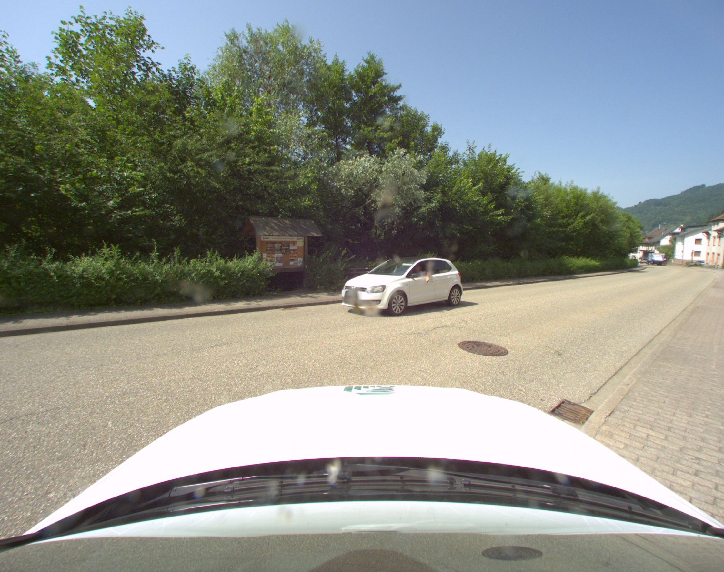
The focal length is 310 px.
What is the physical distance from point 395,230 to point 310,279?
7437 mm

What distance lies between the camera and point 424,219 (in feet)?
54.4

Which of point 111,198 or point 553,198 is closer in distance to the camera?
point 111,198

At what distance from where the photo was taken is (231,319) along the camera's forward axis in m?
6.95

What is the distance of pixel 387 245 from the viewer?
704 inches

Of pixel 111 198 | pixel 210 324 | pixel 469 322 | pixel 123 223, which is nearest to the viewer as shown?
pixel 210 324

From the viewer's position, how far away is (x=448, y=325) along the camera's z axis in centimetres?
679

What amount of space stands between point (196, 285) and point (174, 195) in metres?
3.44

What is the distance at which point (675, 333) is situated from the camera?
21.5ft

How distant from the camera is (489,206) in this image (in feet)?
60.9

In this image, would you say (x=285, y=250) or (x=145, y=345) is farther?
(x=285, y=250)

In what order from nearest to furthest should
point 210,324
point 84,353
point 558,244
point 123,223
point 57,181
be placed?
point 84,353
point 210,324
point 57,181
point 123,223
point 558,244

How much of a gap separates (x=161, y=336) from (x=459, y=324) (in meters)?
5.84

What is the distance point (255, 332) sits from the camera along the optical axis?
5.87m

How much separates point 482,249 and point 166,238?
55.5 ft

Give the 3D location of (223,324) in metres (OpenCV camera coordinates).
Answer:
(-2.89, 0.79, 6.65)

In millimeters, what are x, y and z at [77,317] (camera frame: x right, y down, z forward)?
(-5897, 637, 6600)

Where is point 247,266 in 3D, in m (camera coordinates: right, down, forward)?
(-3.50, -0.60, 9.61)

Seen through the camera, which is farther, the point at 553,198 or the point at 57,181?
the point at 553,198

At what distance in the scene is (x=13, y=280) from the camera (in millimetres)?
6497

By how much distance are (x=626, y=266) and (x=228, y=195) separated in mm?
51661

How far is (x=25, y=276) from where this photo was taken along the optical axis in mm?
6655

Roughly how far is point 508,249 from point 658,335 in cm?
1967
